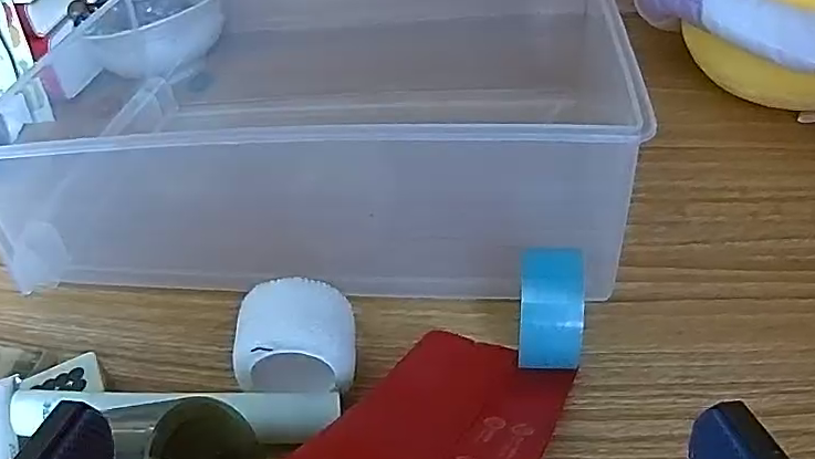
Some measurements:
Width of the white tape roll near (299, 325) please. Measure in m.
0.036 m or so.
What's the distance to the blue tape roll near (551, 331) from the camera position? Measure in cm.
Roughly 19.3 cm.
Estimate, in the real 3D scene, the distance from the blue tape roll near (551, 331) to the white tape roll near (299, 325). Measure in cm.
I'd say 7.3 cm.
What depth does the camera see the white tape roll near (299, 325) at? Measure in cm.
About 19.6 cm.
